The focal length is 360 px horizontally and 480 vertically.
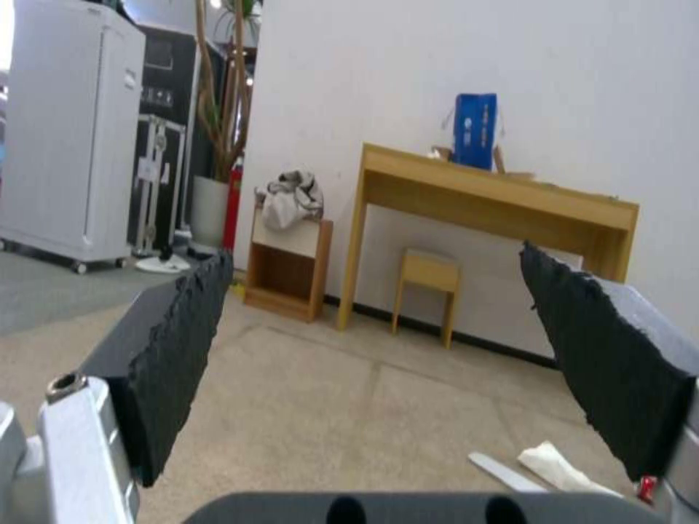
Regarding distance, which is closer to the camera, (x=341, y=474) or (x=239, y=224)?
(x=341, y=474)

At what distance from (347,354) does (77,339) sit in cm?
101.9

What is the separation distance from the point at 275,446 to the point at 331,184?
5.387ft

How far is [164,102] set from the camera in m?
2.85

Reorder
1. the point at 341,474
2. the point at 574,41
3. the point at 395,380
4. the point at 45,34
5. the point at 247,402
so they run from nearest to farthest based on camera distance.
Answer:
the point at 341,474 < the point at 247,402 < the point at 395,380 < the point at 45,34 < the point at 574,41

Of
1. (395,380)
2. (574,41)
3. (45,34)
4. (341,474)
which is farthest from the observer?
(574,41)

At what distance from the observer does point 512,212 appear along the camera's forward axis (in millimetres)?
2021

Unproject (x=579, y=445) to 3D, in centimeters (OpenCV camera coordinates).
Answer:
(84.7, 51.1, 129.7)

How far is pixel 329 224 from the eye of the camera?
2.05 meters

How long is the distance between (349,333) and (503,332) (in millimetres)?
1001

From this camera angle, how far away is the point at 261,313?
1.87 meters

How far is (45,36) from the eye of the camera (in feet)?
5.79

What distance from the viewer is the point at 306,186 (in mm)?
1944

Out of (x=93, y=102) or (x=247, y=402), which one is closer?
(x=247, y=402)

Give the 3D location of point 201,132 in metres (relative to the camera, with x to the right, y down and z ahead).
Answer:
(-1.216, -0.793, 2.897)

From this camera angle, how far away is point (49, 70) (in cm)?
177.6

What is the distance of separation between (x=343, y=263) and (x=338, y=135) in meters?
0.64

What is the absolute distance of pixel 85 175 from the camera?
179.5cm

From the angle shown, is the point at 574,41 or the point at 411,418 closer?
the point at 411,418

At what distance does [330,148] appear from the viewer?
2.37 metres

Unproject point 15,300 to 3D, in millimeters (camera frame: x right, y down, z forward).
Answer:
(-1297, 113, 1371)

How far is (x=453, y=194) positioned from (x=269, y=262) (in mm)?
1142

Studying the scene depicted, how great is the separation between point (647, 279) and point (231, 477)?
2.37 meters
